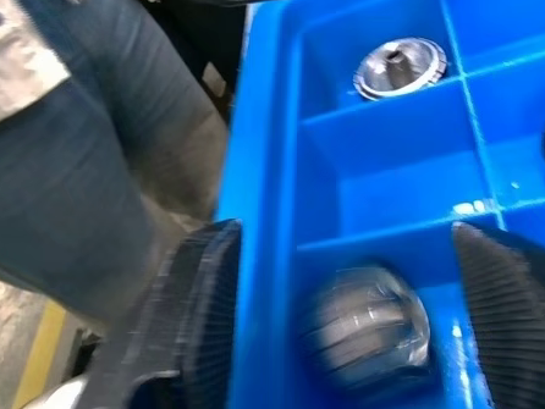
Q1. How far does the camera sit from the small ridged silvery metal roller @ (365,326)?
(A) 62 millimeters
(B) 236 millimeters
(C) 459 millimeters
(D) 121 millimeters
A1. D

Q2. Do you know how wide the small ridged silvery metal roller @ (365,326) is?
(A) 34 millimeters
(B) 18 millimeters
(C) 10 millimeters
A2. A

